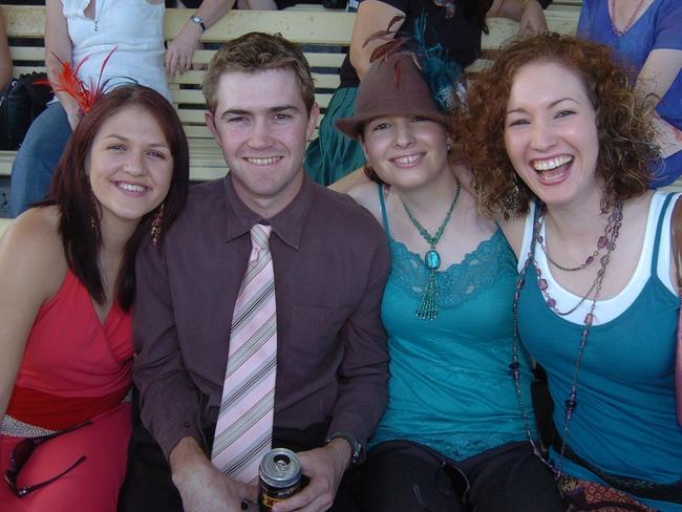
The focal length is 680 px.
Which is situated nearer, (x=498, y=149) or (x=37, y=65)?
(x=498, y=149)

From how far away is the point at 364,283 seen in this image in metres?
2.20

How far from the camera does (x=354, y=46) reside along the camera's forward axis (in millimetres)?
2863

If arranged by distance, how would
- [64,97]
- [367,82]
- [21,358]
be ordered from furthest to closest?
1. [64,97]
2. [367,82]
3. [21,358]

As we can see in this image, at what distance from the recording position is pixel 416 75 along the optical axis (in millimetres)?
2281

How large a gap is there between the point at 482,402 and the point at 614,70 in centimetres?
109

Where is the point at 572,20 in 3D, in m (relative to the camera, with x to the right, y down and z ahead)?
(1.32, -1.34, 3.85)

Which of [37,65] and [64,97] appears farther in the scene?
[37,65]

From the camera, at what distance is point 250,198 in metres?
2.18

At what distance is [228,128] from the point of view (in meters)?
2.11

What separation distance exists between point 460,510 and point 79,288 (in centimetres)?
134

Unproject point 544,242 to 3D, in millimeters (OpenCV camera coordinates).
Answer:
(627, -41, 2088)

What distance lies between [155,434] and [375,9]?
1.86m

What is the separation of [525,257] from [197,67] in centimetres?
251

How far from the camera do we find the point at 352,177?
8.66ft

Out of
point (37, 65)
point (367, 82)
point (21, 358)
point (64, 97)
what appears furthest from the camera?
point (37, 65)

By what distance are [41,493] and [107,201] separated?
2.91ft

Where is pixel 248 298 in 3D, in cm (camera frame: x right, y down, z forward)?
(-29, 13, 209)

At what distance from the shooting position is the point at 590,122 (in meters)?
1.90

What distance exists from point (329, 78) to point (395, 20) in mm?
1129

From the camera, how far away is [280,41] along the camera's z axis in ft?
7.01

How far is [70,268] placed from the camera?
202 cm

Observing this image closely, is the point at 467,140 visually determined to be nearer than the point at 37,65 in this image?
Yes
